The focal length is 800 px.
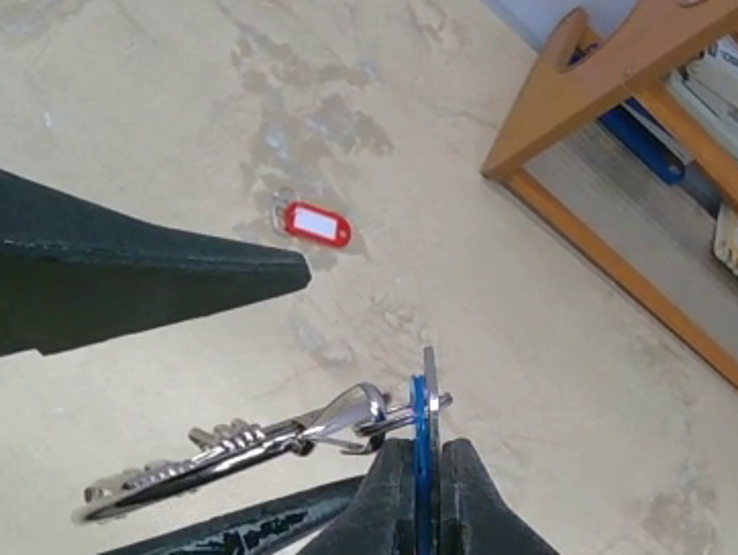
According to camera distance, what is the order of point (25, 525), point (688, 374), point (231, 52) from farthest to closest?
point (688, 374)
point (231, 52)
point (25, 525)

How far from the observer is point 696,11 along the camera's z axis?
0.46 m

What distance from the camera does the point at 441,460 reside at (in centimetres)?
12.7

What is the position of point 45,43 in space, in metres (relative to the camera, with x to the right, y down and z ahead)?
(-0.187, -0.134, 0.498)

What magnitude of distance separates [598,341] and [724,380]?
5.92 inches

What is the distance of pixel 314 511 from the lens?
149 mm

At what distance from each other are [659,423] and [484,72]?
1.045 feet

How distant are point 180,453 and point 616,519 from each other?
0.33 m

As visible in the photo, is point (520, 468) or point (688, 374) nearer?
point (520, 468)

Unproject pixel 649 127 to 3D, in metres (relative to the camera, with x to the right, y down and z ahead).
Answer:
(0.247, -0.131, 0.703)

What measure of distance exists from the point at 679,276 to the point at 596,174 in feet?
0.39

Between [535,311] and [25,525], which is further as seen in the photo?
[535,311]

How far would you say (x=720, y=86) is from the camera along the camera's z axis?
0.50 metres

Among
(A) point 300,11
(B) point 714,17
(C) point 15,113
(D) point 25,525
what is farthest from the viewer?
(A) point 300,11

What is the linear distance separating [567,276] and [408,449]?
0.53 m

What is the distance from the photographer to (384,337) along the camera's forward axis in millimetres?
539

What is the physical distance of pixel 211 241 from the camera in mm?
164

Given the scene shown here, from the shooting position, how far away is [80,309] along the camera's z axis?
158 mm

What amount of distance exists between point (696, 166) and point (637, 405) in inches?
10.38

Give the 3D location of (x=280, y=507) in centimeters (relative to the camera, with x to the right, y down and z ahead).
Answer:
(-1.7, 4.3, 14.8)

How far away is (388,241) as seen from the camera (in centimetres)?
56.5

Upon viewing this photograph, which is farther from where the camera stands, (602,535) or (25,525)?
(602,535)

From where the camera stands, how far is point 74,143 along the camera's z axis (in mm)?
485
